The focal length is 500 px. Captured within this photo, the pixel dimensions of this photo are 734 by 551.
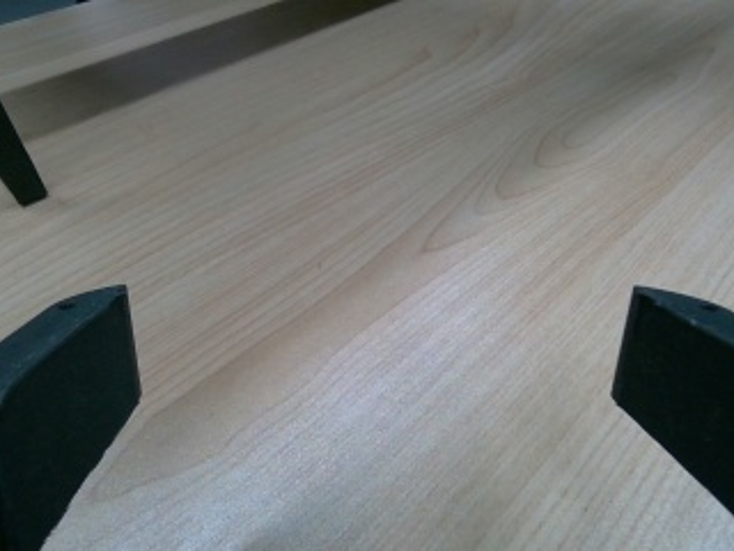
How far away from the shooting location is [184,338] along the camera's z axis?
126 millimetres

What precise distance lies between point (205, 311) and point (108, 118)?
0.140 meters

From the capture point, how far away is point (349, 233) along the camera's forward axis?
15.7 centimetres

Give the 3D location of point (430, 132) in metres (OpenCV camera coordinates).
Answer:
(0.025, -0.058, 0.204)

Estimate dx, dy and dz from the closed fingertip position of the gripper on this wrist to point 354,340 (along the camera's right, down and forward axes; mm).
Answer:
(-3, 10, 13)

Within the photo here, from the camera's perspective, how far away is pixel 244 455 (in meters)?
0.103

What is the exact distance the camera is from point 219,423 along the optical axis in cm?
10.8

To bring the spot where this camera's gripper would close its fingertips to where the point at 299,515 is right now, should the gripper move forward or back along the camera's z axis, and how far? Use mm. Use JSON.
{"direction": "back", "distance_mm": 18}

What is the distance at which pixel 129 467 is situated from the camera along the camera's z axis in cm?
10.0

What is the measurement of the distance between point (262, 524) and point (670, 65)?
0.270 m

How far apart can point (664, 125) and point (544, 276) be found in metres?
0.110

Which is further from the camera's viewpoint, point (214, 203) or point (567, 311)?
point (214, 203)

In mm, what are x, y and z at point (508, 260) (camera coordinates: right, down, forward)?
(40, -4, 148)

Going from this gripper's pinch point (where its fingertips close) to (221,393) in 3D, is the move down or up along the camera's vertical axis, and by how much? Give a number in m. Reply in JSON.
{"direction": "down", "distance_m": 0.021}

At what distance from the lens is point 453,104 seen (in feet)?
0.728

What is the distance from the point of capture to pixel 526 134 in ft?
0.662

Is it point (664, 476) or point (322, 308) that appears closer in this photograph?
point (664, 476)

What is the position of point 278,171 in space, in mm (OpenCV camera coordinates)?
(-33, -39, 184)

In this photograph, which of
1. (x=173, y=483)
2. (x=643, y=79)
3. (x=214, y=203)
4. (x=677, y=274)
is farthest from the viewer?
(x=643, y=79)

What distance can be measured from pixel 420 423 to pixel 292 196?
3.70 inches

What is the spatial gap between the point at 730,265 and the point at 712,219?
0.022 m

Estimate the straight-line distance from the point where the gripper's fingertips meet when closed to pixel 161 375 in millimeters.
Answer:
53

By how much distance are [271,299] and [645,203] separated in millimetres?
124

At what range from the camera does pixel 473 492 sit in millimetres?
99

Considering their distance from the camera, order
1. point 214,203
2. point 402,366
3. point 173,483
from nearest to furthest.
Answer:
1. point 173,483
2. point 402,366
3. point 214,203

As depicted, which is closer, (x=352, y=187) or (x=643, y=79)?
(x=352, y=187)

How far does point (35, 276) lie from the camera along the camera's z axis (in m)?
0.142
